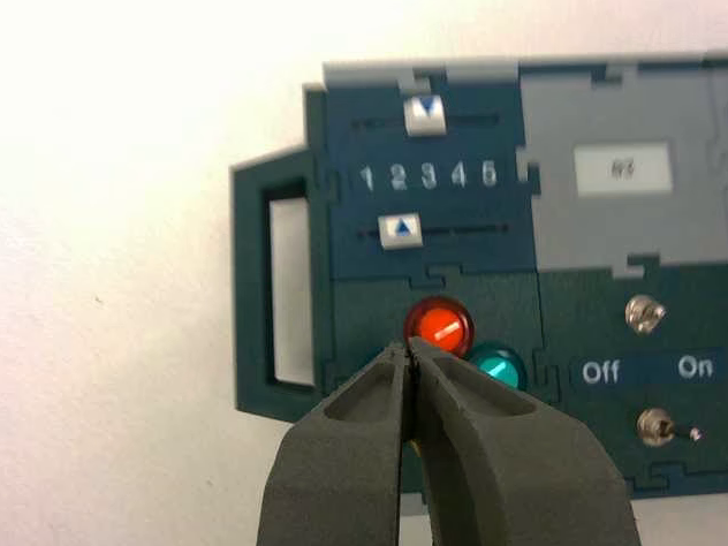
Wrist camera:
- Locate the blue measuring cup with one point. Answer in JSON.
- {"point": null}
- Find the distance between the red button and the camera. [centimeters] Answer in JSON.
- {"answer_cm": 23.1}
